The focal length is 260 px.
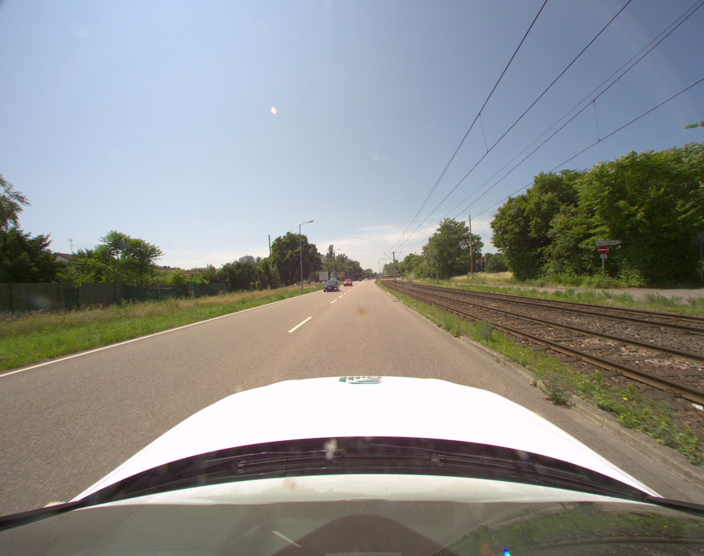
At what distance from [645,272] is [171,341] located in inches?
1024

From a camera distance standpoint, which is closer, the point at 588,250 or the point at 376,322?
the point at 376,322

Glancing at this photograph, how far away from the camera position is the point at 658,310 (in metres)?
8.64

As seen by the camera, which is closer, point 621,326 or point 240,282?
point 621,326

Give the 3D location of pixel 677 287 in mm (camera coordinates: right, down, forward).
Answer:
(19735, 677, 16231)

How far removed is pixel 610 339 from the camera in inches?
225

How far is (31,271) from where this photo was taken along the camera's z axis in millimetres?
15949

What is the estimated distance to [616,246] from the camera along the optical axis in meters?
21.9

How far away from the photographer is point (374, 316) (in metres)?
10.7

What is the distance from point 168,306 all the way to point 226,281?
2029cm

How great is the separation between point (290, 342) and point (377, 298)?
45.7 feet

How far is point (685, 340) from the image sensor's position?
17.5ft

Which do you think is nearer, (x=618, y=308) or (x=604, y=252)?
(x=618, y=308)

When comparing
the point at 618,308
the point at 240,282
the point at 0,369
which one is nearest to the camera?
the point at 0,369

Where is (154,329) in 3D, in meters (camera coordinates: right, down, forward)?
(-6.71, 1.73, 8.74)

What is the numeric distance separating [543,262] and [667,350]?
26422 millimetres

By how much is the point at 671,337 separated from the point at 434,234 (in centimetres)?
5377

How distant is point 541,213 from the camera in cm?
2543

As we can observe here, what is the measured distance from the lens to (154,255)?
70.3 feet

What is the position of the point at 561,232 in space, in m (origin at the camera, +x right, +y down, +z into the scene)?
(17.41, -3.69, 22.45)

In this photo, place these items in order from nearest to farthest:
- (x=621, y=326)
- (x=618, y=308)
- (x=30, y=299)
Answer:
(x=621, y=326) → (x=618, y=308) → (x=30, y=299)

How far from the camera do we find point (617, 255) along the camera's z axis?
68.4 feet

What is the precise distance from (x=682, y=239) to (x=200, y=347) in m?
26.7
